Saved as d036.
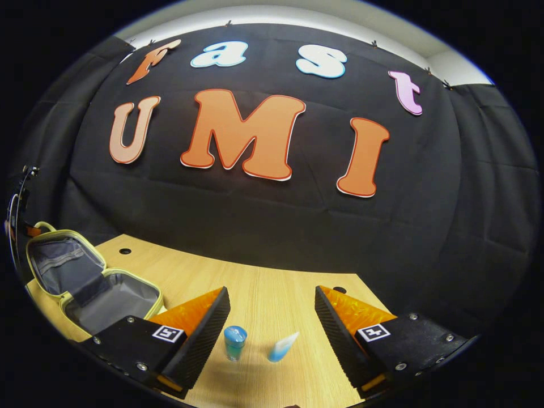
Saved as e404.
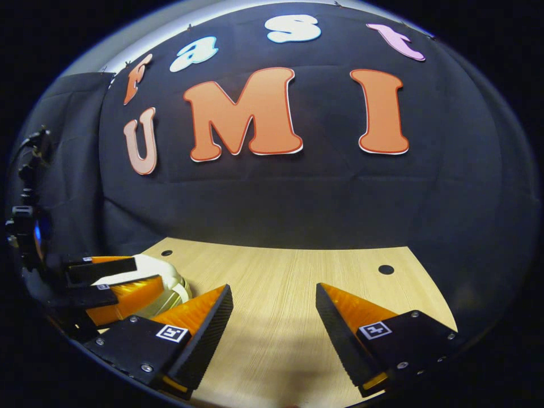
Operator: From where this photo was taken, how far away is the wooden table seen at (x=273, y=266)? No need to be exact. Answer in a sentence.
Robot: It's 53 cm away.
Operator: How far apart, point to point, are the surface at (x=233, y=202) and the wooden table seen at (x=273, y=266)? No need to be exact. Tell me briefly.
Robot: roughly 26 cm
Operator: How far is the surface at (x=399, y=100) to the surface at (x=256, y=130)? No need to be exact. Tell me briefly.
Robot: approx 42 cm
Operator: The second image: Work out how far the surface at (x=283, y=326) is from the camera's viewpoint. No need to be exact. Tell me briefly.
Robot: Around 30 cm.
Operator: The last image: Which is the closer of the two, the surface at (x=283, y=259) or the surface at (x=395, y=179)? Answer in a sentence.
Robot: The surface at (x=395, y=179) is nearer.
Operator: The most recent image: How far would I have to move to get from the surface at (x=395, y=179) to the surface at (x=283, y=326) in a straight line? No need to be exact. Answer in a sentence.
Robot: My estimate is 51 cm.
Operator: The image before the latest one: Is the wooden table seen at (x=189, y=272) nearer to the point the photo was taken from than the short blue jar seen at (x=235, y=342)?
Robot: No
